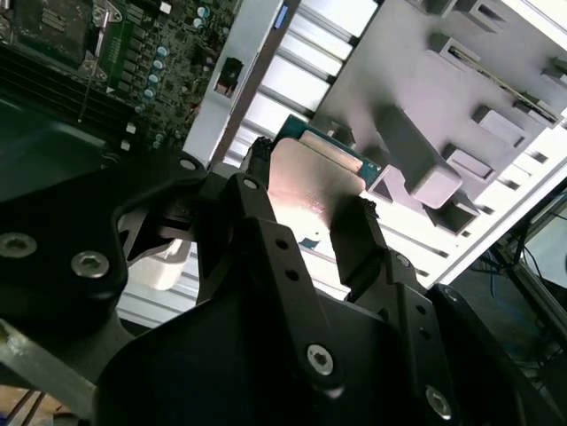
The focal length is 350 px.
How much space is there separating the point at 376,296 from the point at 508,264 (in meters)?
1.260

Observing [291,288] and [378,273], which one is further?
[378,273]

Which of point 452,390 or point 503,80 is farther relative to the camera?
point 503,80

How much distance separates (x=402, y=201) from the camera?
0.416m

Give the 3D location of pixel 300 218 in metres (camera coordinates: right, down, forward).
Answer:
(0.008, 0.003, 0.157)

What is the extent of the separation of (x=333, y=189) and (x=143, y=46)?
254 millimetres

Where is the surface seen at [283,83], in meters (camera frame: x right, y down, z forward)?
(0.001, -0.126, 0.347)

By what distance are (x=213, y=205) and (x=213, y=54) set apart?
0.251 metres

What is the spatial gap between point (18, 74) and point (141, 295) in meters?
0.321

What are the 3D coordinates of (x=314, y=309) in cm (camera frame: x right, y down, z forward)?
(0.7, 2.0, 7.2)

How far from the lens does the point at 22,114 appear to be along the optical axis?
0.330m

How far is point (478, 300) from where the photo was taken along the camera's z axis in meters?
1.713

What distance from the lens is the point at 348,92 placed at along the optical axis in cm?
34.6

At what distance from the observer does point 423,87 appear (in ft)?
1.122

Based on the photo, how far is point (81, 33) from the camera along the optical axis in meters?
0.302

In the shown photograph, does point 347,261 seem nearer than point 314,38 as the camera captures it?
Yes

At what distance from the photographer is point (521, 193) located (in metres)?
0.415

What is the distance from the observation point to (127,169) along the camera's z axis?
9.2cm

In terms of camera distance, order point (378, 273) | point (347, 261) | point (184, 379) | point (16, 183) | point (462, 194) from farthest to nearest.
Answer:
point (462, 194) → point (16, 183) → point (347, 261) → point (378, 273) → point (184, 379)

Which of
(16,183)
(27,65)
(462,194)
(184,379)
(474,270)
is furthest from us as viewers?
(474,270)

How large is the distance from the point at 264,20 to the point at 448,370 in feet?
0.525

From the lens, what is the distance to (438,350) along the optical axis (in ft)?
0.264

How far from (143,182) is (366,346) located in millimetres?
67
